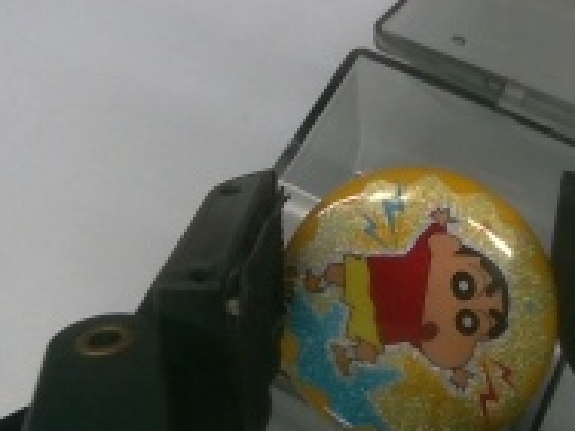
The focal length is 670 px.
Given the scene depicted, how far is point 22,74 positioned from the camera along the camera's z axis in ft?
0.654

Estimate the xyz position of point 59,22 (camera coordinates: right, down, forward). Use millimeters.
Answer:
(-68, -58, 206)

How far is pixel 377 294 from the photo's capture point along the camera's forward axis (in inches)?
3.38

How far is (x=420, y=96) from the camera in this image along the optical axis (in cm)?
13.6

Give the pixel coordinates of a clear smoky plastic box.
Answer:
[347, 114]

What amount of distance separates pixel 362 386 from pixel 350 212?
23 mm

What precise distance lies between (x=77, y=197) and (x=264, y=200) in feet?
0.340

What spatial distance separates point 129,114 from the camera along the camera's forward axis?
18.9 centimetres

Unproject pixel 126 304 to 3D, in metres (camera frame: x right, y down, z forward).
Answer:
(-0.038, 0.021, 0.166)

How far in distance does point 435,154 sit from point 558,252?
0.070 metres

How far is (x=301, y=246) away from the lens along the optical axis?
0.091 metres

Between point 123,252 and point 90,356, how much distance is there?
0.352ft

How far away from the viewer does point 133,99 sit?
19.1 cm

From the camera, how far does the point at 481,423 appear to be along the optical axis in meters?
0.081

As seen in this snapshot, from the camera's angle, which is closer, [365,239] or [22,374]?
[365,239]

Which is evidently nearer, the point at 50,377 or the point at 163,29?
the point at 50,377

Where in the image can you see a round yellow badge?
(414, 310)

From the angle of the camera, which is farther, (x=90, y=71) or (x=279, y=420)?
(x=90, y=71)

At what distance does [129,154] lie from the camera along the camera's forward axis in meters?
0.184
